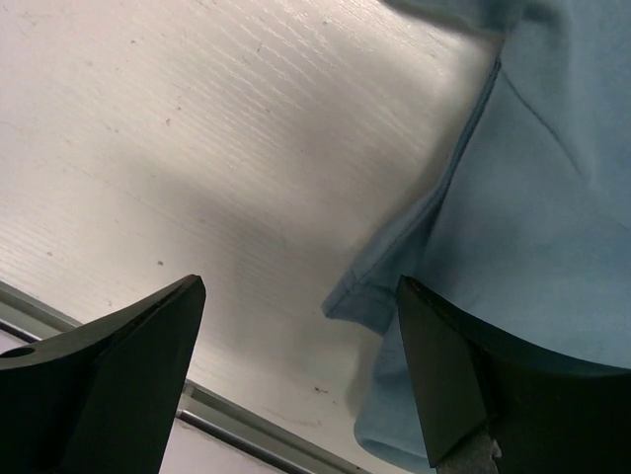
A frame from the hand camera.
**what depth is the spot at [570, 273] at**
About 15.6 centimeters

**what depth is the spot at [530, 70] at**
About 12.7 centimeters

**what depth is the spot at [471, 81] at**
About 13.3 centimeters

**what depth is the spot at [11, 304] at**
About 21.7 centimeters

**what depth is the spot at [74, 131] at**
About 16.2 centimeters

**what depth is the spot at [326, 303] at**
About 18.4 centimeters

